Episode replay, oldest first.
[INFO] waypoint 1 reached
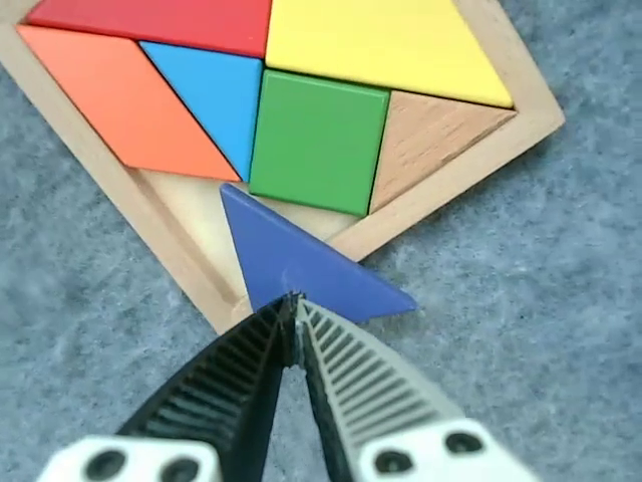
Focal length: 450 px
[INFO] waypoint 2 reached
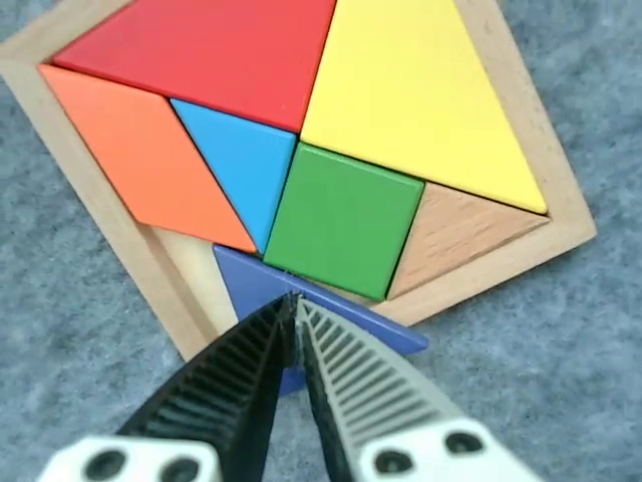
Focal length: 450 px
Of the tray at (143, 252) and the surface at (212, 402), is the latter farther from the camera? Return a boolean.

false

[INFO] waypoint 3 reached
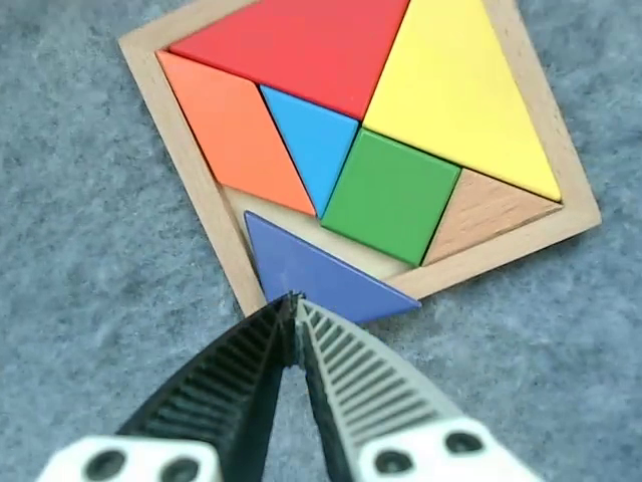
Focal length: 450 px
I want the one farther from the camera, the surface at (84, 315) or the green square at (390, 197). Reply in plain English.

The surface at (84, 315) is the more distant one.

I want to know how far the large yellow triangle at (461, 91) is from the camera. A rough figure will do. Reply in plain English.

It's about 14 centimeters away.

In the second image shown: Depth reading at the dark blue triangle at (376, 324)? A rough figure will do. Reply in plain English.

It's about 13 centimeters away.

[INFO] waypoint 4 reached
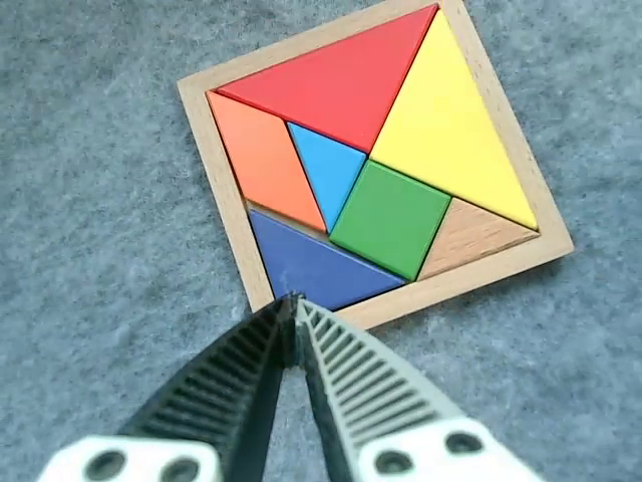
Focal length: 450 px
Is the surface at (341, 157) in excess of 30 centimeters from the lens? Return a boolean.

false

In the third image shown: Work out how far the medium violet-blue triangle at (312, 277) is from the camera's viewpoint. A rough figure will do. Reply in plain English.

Close to 15 centimeters.

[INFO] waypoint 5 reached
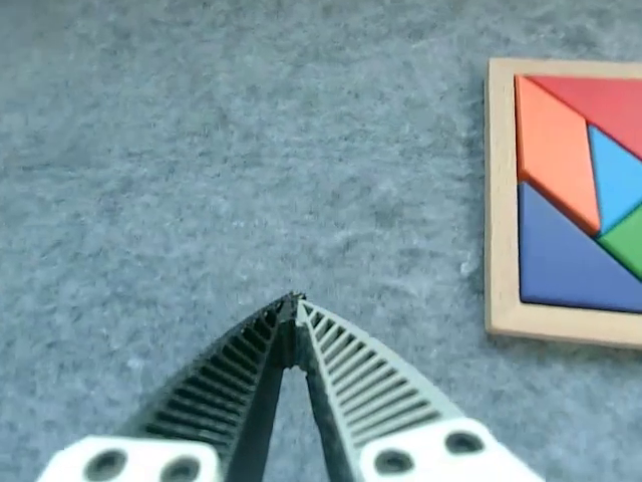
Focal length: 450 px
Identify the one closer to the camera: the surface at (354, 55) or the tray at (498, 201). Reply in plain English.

That's the tray at (498, 201).

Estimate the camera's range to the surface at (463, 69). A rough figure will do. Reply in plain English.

20 centimeters from the camera.

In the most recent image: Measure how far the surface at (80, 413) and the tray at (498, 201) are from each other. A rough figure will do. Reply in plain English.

Somewhere around 17 centimeters.

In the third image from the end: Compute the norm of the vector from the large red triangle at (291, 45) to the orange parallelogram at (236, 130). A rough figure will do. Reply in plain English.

I'd say 3 centimeters.

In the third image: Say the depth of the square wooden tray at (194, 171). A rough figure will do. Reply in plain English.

The depth is 15 centimeters.

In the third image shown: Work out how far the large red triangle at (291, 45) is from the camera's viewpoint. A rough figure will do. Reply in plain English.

15 centimeters or so.

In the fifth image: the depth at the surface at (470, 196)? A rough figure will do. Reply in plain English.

18 centimeters or so.

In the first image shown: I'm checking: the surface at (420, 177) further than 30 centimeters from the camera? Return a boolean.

false

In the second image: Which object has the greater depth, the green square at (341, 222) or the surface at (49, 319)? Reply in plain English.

The surface at (49, 319) is the more distant one.

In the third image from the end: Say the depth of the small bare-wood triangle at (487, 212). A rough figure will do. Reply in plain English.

Depth: 15 centimeters.

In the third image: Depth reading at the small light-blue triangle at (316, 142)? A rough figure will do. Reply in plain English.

15 centimeters from the camera.

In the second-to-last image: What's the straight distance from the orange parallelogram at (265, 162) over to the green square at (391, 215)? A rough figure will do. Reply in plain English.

5 centimeters

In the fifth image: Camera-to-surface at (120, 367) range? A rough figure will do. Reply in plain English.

Depth: 16 centimeters.

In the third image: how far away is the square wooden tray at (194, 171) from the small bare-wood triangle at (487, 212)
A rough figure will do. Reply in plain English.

Estimated: 10 centimeters.

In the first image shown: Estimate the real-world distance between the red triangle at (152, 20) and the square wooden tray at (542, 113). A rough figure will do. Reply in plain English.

Straight line: 11 centimeters.

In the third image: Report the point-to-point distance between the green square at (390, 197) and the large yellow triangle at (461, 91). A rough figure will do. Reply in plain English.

That's roughly 4 centimeters.

